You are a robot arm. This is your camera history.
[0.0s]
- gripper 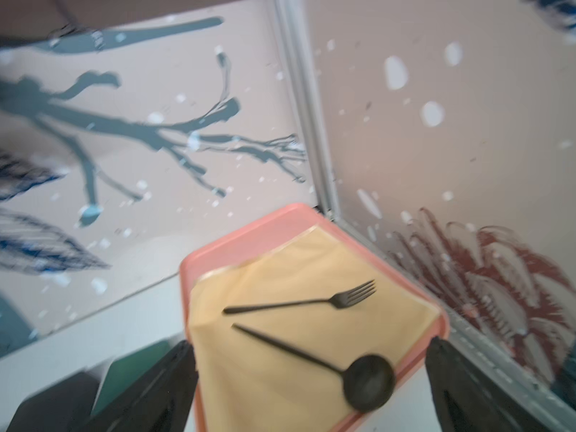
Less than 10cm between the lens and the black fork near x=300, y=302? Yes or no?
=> No.
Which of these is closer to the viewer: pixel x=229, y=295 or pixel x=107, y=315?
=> pixel x=229, y=295
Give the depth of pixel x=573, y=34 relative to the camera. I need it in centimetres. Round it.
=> 12
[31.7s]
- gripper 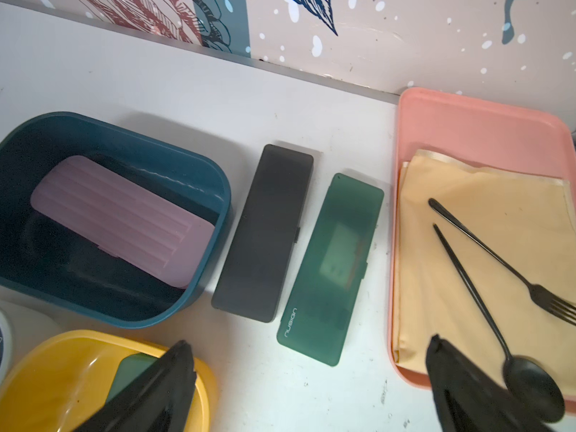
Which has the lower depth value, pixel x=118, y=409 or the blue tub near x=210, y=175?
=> pixel x=118, y=409
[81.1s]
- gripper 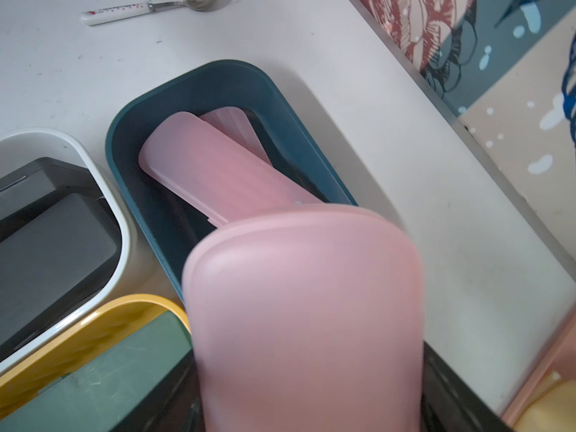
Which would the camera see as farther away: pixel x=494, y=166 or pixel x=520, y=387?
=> pixel x=494, y=166
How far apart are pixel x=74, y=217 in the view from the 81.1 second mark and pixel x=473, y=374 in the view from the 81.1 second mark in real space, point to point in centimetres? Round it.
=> 42
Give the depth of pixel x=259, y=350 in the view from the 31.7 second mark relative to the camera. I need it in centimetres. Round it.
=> 27
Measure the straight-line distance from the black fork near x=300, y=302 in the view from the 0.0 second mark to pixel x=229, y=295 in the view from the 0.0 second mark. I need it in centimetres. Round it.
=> 11
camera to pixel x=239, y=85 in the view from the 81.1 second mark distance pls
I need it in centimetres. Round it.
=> 27
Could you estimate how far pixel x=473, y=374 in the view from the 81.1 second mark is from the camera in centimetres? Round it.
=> 25
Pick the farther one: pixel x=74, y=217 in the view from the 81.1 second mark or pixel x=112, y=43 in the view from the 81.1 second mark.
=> pixel x=112, y=43 in the view from the 81.1 second mark
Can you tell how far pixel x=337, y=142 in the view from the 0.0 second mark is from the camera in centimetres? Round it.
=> 43
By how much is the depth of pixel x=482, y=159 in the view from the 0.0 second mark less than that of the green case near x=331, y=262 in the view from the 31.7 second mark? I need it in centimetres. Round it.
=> 8
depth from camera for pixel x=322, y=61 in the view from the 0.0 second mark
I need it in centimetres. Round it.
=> 37
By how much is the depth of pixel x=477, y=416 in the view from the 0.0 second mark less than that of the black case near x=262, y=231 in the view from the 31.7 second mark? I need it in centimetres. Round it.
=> 22
